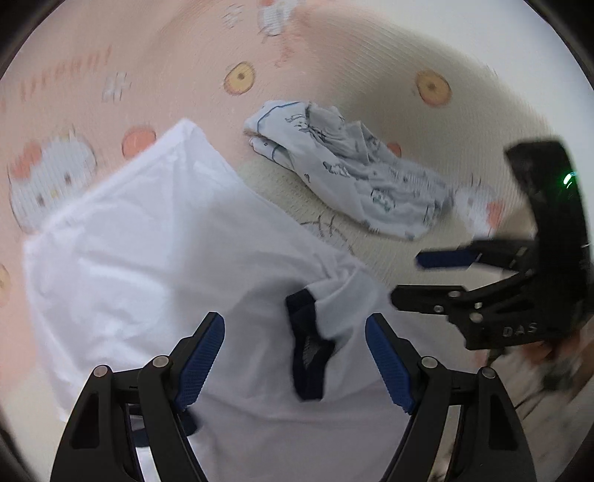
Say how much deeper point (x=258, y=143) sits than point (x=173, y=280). about 10 cm
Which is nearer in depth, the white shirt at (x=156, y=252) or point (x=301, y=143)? the white shirt at (x=156, y=252)
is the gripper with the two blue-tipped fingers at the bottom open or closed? it's open, with its two fingers spread well apart.
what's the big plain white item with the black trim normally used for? it looks like a piece of clothing, so it's for wearing.
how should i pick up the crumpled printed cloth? pinch a fold and lift gently
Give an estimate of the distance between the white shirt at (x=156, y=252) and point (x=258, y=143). about 20 cm
